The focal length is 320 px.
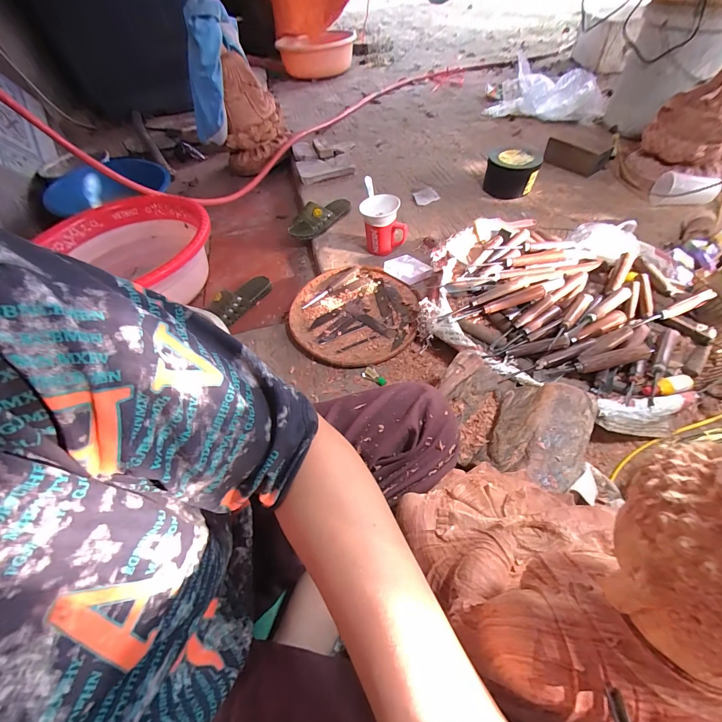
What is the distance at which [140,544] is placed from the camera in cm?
18.2

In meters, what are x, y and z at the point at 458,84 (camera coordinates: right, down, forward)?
(0.493, -1.401, 1.639)

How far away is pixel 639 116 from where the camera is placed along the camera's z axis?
1096 mm

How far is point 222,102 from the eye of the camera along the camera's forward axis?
1.17m

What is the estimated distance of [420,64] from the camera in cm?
199.5

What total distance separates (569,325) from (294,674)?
59.1 cm

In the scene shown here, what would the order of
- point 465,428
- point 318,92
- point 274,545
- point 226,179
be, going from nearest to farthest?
point 274,545
point 465,428
point 226,179
point 318,92

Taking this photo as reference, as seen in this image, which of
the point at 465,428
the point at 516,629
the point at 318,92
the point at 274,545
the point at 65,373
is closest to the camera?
the point at 65,373

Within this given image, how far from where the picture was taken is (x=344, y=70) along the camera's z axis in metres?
2.05

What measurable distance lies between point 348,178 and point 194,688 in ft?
4.29

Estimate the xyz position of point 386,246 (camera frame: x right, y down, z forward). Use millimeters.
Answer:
(68, -298, 845)

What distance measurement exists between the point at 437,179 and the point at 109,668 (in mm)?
1265

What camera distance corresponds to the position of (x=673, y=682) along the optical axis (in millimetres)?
123

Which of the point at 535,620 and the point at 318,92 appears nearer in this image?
the point at 535,620

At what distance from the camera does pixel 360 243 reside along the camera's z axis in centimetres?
91.2

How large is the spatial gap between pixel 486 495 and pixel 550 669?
0.22 m

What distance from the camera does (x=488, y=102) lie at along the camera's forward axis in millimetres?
1451

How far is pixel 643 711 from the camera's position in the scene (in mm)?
126

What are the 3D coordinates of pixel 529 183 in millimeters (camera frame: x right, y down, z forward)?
(484, -508, 928)

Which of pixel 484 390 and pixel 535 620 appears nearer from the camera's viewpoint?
pixel 535 620

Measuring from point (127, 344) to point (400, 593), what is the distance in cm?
17.8

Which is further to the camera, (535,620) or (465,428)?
(465,428)

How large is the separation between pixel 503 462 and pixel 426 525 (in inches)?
7.49
